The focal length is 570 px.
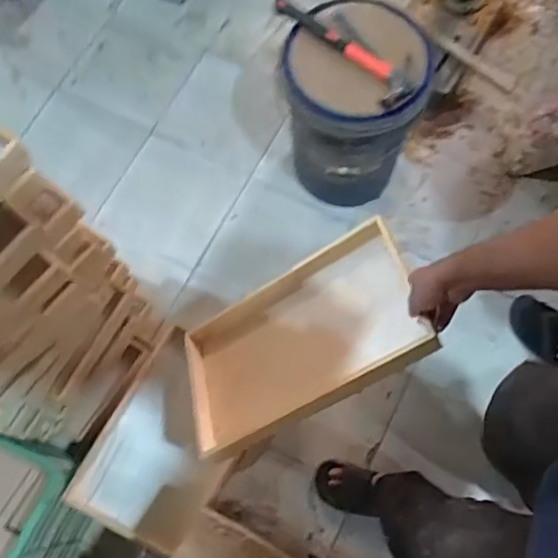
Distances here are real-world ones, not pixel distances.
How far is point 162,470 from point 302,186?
77.8 centimetres

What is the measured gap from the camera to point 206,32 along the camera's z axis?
5.579ft

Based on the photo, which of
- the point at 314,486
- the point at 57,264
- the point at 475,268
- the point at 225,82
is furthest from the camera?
the point at 225,82

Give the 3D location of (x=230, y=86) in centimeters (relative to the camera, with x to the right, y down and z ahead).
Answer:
(-12.2, -48.8, 154.9)

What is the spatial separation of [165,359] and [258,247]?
51.0cm

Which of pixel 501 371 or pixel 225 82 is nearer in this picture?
pixel 501 371

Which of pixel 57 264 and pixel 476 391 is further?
pixel 476 391

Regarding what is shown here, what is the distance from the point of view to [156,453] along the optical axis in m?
1.067

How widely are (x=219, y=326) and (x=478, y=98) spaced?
1049 millimetres

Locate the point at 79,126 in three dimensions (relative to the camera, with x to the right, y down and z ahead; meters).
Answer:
(-0.546, -0.405, 1.650)

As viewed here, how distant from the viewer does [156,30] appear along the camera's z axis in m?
1.690

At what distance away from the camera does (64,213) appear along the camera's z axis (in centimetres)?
79.5

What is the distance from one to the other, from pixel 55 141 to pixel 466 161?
3.706 ft

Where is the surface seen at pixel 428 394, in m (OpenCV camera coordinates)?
(0.350, 0.275, 1.276)

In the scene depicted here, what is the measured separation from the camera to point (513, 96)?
1.564 metres

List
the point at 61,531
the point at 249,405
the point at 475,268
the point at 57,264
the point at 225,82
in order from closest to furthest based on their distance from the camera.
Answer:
the point at 475,268 → the point at 57,264 → the point at 249,405 → the point at 61,531 → the point at 225,82

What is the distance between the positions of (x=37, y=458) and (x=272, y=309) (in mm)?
526

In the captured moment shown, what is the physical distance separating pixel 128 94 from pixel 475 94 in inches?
36.96

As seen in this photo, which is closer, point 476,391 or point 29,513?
point 29,513

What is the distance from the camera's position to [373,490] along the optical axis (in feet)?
3.704

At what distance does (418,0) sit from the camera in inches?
64.02

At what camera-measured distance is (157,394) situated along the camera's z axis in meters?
1.094

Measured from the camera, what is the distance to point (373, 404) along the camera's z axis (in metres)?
1.285
